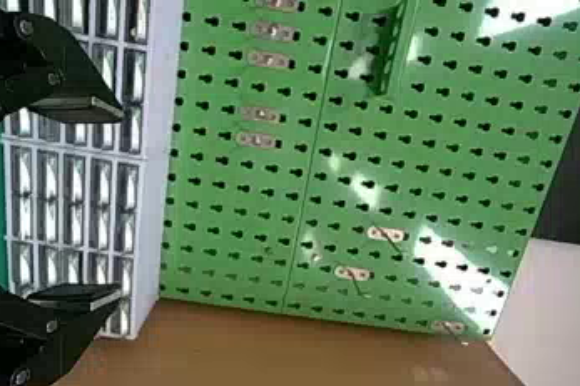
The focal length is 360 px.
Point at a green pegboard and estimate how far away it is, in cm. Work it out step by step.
Location: (432, 87)
Opposite edges: (175, 135), (554, 170)
Size in the image = sqrt((554 - 175)**2 + (170 - 135)**2) = 381 px
Actual size ~ 85.3 cm
Distance = focal length * actual size / size in the image = 360 * 85.3 / 381 = 80.6 cm
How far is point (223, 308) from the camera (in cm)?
93.5
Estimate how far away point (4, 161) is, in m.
0.591
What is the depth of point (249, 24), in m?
0.726
